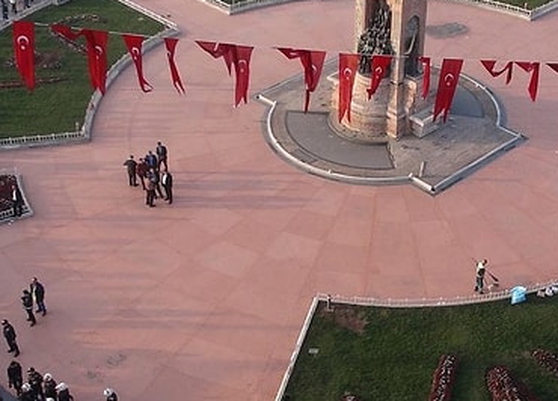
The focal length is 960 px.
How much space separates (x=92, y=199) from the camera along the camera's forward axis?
114 ft

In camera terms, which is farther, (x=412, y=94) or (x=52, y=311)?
(x=412, y=94)

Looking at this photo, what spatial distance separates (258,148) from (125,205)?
5756 millimetres

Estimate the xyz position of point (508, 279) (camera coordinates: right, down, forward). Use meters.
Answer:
(7.37, 2.55, 30.46)

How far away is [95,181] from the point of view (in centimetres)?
3568

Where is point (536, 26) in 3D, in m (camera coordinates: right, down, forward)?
(12.52, -8.51, 45.94)

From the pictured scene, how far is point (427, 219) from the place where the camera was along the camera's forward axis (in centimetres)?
3319

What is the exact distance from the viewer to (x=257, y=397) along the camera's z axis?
26.8 m

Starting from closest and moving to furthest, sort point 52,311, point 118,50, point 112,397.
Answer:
point 112,397 → point 52,311 → point 118,50

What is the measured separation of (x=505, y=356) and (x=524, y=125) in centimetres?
1363

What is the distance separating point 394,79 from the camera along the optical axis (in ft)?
119

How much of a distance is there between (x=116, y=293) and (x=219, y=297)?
10.5 feet

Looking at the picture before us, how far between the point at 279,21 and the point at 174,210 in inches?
619

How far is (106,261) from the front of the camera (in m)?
31.9

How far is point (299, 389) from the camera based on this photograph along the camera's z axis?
26.7m

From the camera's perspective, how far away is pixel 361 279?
101 ft

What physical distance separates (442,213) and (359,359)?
26.3 ft

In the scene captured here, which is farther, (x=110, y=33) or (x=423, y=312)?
(x=110, y=33)

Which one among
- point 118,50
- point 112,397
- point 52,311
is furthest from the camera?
point 118,50

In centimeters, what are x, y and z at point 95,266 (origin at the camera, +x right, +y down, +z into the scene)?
(-586, 210, 3173)

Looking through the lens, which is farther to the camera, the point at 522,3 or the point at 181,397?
the point at 522,3

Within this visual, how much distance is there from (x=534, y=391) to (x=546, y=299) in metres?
4.03

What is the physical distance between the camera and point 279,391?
2668cm
